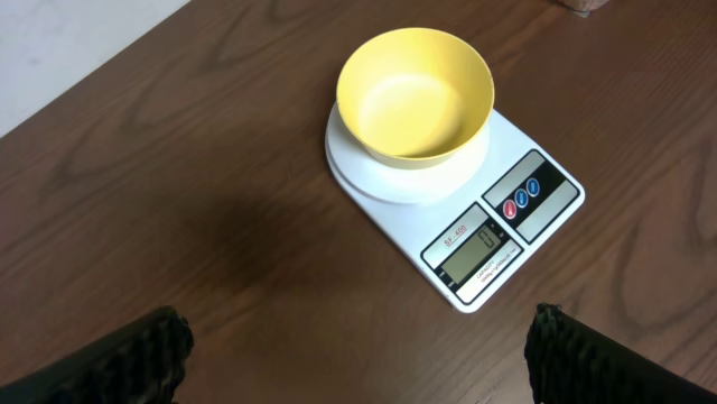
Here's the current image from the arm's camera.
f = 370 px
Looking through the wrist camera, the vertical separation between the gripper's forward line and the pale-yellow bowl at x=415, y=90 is 19 mm up.
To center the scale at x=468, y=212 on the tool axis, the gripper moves 90 mm right and 70 mm down.
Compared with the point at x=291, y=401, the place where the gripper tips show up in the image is higher.
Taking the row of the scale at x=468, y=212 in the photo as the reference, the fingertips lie below it.
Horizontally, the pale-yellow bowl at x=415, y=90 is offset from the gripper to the right.
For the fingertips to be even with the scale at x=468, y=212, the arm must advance 199 mm.
